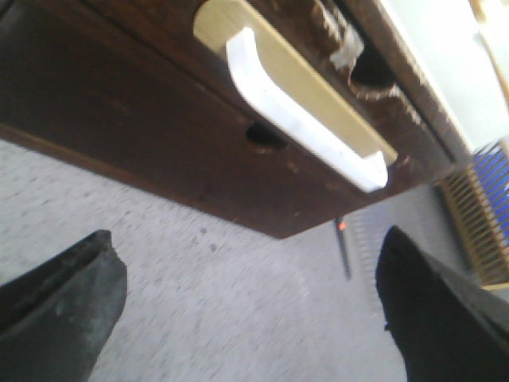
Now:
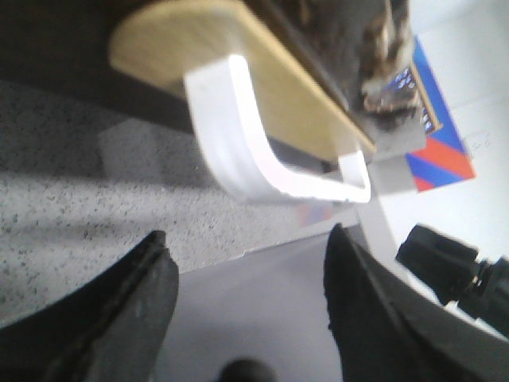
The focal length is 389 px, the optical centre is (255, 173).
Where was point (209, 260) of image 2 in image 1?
out of view
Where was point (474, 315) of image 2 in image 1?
out of view
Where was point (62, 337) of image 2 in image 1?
on the gripper
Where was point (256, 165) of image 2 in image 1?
moved
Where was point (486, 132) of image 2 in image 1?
out of view
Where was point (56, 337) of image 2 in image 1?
on the gripper
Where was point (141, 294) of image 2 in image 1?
on the gripper
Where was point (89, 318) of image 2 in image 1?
on the gripper
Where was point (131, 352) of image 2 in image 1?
on the gripper
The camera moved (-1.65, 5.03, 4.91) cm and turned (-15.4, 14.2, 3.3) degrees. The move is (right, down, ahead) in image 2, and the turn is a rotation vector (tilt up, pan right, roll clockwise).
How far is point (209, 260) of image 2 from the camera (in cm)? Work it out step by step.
Match in image 1: out of view, so can't triangulate
Depth ≈ 33.0 cm
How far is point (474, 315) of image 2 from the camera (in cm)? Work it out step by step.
Match in image 1: out of view, so can't triangulate
Depth ≈ 37.3 cm
